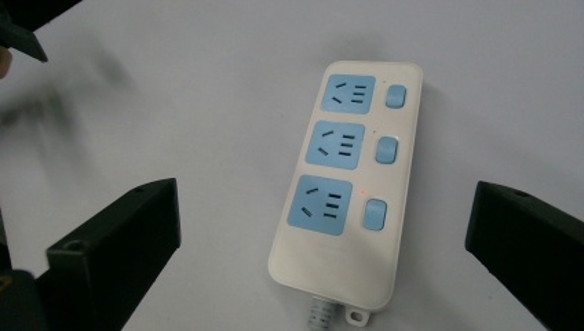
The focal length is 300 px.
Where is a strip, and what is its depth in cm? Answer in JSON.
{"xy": [347, 177], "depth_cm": 18.3}
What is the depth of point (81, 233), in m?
0.06
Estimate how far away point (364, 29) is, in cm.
27.6
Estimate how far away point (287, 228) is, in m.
0.18
